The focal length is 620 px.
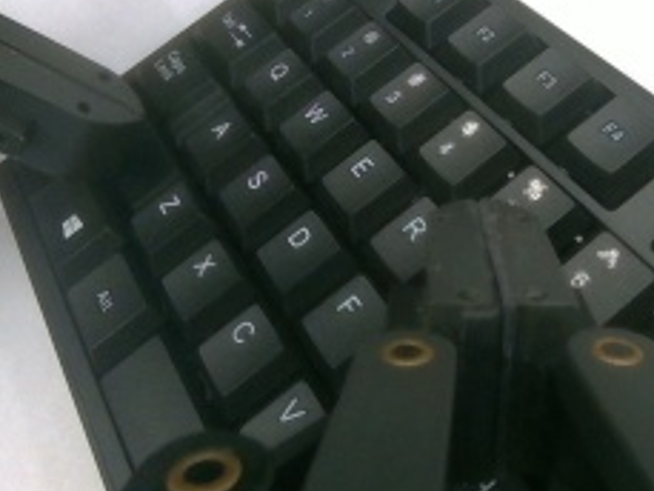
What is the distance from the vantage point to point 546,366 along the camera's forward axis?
7.1 cm

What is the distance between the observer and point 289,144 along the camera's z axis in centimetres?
13.7

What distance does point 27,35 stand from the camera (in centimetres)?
14.8

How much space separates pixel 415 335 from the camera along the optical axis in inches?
2.70

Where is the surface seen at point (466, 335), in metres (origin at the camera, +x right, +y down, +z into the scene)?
(0.016, 0.010, 0.071)

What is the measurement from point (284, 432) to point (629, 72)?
0.112m

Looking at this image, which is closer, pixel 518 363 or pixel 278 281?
pixel 518 363

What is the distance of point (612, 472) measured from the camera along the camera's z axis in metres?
0.053

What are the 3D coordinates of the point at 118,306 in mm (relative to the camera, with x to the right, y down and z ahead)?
(-42, 12, 137)

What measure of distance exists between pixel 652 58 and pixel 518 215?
0.071 metres

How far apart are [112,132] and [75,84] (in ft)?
0.043

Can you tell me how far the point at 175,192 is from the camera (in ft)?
0.473

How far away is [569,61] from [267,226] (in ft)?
0.232

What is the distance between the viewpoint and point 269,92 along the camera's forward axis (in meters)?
0.146

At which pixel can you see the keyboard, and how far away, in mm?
(289, 152), 138 mm

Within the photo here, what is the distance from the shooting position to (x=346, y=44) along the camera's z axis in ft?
0.471

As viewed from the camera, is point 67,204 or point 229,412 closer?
point 229,412

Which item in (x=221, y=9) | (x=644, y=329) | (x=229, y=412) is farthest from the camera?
(x=221, y=9)
